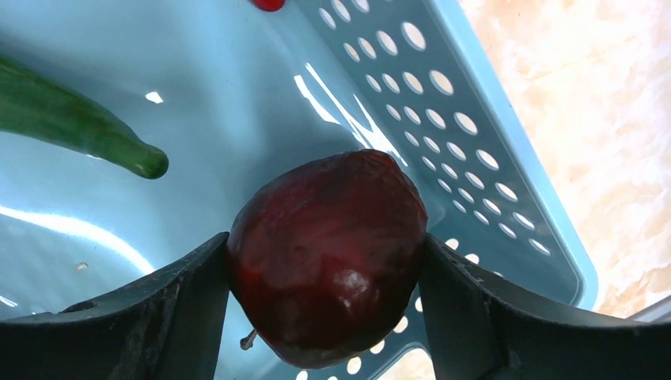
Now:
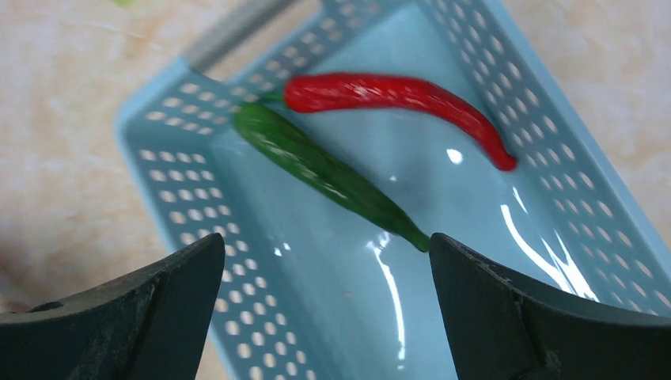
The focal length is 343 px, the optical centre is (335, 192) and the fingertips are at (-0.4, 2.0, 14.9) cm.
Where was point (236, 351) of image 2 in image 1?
out of view
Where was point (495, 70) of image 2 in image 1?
out of view
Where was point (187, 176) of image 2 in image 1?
out of view
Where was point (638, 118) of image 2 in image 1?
out of view
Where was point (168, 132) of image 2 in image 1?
out of view
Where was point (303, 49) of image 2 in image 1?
out of view
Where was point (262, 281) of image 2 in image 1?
out of view
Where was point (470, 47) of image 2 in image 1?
out of view
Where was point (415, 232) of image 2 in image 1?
[127, 143]
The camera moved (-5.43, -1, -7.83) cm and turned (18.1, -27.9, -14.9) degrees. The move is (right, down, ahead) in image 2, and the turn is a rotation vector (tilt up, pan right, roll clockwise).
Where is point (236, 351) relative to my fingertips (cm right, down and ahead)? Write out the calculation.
Match in image 1: out of view, so can't triangulate
Estimated depth ≈ 19.4 cm
Right of the camera = (x − centre x) × depth / focal length = (236 − 335) × 19.4 / 343 = -5.6 cm
Down from the camera = (y − centre y) × depth / focal length = (351 − 192) × 19.4 / 343 = 9.0 cm
From the fingertips = (right, down, depth) − fingertips = (-5.6, 9.0, 19.4) − (-0.4, 2.0, 14.9) = (-5.2, 7.0, 4.5) cm
Is that point where the fingertips would close? no
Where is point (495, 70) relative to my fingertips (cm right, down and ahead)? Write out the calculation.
Match in image 1: out of view, so can't triangulate
Estimated depth ≈ 17.8 cm
Right of the camera = (x − centre x) × depth / focal length = (495 − 335) × 17.8 / 343 = 8.3 cm
Down from the camera = (y − centre y) × depth / focal length = (70 − 192) × 17.8 / 343 = -6.3 cm
From the fingertips = (right, down, depth) − fingertips = (8.3, -6.3, 17.8) − (-0.4, 2.0, 14.9) = (8.7, -8.3, 2.9) cm
Is that point where the fingertips would close? no
